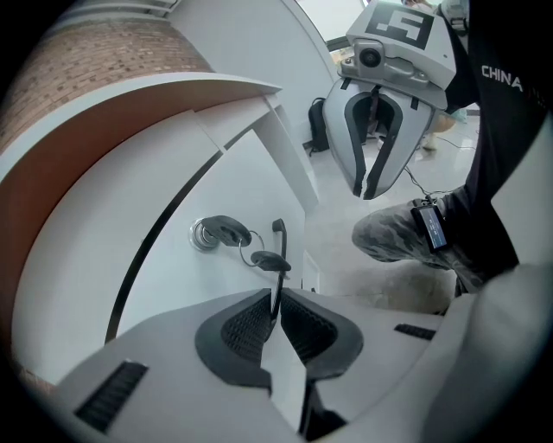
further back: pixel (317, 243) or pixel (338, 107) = pixel (317, 243)
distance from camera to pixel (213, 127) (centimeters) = 19.9
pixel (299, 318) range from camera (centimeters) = 7.4
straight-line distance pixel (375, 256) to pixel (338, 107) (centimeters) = 40.9
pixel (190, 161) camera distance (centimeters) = 14.3
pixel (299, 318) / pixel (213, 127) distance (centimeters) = 30.1
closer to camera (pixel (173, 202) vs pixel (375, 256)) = pixel (173, 202)
